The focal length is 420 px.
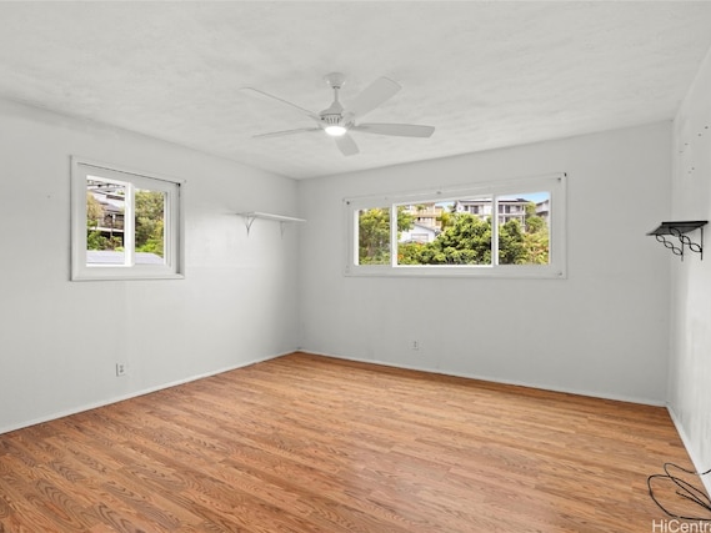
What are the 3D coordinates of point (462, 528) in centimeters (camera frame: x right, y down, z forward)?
(49, 119, 192)

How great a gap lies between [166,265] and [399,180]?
2720 mm

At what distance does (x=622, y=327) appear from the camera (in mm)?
3719

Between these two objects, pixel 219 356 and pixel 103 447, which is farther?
pixel 219 356

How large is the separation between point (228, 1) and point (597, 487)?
10.1ft

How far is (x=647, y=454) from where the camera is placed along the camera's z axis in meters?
2.64

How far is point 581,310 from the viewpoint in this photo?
12.8ft

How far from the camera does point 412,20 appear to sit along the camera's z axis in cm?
207

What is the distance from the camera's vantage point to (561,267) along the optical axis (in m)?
4.01

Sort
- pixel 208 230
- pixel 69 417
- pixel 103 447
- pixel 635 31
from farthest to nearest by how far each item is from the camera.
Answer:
pixel 208 230, pixel 69 417, pixel 103 447, pixel 635 31

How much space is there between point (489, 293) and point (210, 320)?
9.80 ft

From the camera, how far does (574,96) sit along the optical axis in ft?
9.89

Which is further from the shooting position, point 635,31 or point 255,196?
point 255,196

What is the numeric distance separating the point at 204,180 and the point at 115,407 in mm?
2349

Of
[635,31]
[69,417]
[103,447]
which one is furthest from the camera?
[69,417]

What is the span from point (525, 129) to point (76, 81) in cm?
345

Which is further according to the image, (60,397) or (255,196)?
(255,196)

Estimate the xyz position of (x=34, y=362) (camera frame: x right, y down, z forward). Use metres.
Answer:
(-2.40, 0.72, 3.15)

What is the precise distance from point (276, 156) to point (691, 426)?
4211 mm

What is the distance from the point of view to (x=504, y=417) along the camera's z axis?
130 inches

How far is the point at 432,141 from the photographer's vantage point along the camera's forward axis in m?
4.06

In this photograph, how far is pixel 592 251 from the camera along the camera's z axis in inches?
152

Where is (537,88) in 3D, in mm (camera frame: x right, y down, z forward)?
(1238, -1213, 2865)
